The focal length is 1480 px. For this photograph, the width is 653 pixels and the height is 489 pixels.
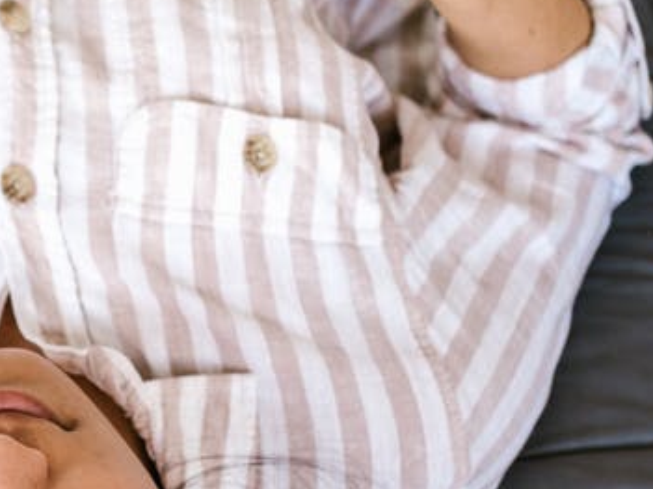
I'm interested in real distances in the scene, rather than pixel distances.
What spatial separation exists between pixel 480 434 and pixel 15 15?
0.44 metres

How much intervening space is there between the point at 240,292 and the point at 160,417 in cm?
11

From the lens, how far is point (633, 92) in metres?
1.14

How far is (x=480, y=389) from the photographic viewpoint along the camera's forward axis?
103 cm

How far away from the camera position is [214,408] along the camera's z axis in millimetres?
1001

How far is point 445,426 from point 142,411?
0.20 metres

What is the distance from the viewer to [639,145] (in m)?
1.16

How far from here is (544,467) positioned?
1104 millimetres

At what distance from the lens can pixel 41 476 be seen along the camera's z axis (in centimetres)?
81

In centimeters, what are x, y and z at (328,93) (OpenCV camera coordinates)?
(0, -11, 108)

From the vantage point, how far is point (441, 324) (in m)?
1.05

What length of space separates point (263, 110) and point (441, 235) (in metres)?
0.15

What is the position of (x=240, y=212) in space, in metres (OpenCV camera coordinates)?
(-0.06, -0.02, 1.04)

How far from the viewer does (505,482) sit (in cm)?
110

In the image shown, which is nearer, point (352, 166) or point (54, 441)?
point (54, 441)

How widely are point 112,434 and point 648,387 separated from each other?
1.41 feet

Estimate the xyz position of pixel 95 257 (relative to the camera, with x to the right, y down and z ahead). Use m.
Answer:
(-0.16, 0.01, 1.03)

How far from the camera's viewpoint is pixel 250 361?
1.02 meters

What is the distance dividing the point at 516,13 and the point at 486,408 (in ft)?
0.90
